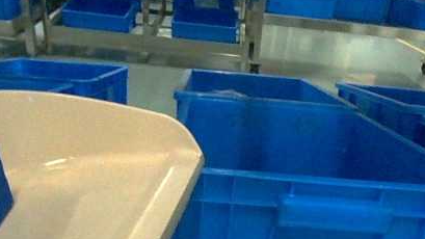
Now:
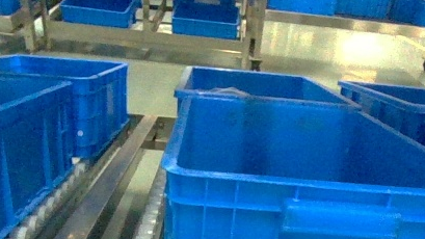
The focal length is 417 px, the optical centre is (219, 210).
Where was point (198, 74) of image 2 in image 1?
[198, 76]
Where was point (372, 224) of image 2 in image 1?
[366, 219]
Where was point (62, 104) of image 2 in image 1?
hidden
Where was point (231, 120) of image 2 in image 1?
[229, 120]
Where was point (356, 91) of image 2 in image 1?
[354, 93]
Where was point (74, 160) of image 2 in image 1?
hidden
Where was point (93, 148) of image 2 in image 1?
hidden
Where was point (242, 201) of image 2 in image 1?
[239, 196]
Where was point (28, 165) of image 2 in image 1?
hidden
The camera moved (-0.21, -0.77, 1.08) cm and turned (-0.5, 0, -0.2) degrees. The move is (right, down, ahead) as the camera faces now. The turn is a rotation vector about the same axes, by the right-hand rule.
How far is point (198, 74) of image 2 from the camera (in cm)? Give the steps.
Match in image 1: (198, 76)
Lens distortion: small
With the camera's turn undone = (198, 76) rotated by (0.5, 0, 0.2) degrees = (198, 72)
Disparity in y = 72 - 74 = -2 px, too small to triangulate
Depth: about 102.3 cm
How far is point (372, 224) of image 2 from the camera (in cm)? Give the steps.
Match in image 1: (366, 219)
Lens distortion: small
With the camera's turn undone = (366, 219) rotated by (0.5, 0, 0.2) degrees = (366, 216)
Disparity in y = 216 - 224 = -8 px, too small to triangulate
Depth: about 36.7 cm
